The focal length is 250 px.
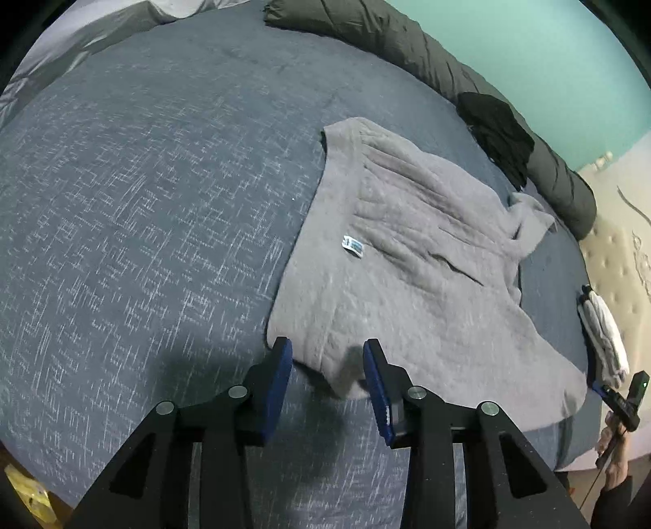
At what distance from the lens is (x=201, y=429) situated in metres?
0.060

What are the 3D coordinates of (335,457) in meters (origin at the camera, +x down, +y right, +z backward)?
(0.133, 0.007, -0.143)

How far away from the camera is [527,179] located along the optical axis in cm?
72.4

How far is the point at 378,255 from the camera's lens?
0.726ft

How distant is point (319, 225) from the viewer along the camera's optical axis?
206 mm

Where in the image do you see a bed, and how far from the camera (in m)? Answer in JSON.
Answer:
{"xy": [143, 204], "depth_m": 0.150}

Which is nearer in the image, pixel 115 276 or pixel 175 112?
pixel 115 276

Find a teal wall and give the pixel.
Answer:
(549, 61)

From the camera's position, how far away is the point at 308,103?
292 mm

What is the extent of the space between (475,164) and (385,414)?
0.607 meters

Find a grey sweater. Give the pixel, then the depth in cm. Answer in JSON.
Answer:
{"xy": [407, 261], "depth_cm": 23.0}

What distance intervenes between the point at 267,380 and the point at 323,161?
23.1 cm

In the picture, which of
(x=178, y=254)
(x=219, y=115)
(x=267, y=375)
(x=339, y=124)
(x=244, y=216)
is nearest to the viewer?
(x=267, y=375)

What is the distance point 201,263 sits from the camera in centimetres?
15.8

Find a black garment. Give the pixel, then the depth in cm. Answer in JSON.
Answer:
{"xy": [496, 134], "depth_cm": 55.9}

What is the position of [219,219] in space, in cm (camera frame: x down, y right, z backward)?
(-4.1, -8.3, -17.6)

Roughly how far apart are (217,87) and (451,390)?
0.447m

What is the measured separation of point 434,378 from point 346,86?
0.482 metres

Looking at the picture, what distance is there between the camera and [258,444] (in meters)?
0.064

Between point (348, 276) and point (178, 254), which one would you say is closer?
point (178, 254)

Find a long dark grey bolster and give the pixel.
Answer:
(427,57)

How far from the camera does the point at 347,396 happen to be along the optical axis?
0.153 meters

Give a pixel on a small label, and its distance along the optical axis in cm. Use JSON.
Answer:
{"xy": [353, 245], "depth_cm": 21.1}
